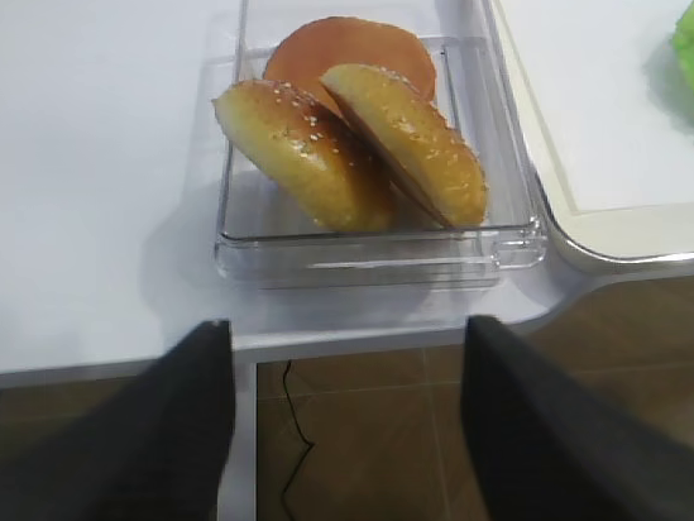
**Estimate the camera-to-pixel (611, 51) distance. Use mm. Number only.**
371

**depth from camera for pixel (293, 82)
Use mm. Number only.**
324

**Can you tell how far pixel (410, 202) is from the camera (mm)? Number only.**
291

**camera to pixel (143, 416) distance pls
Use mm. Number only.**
81

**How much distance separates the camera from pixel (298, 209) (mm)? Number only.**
315

